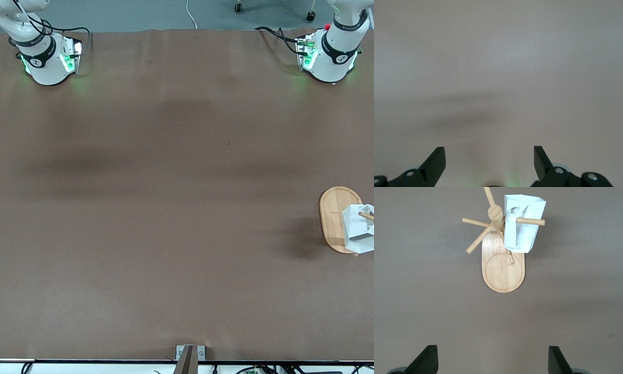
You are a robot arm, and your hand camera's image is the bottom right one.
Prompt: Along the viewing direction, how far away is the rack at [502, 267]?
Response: Close to 60.5 cm.

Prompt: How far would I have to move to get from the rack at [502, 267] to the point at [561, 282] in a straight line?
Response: Approximately 19.7 cm.

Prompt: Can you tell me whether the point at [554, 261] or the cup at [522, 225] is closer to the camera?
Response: The cup at [522, 225], I think.

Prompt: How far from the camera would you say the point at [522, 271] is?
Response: Roughly 60.2 cm from the viewpoint.

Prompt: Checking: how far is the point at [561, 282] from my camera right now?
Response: It's about 60.8 cm away.

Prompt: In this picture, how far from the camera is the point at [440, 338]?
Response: Estimated at 65.9 cm.

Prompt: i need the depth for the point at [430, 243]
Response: Looks like 62.1 cm.

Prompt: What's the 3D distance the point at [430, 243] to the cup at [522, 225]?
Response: About 36.9 cm, straight-line.

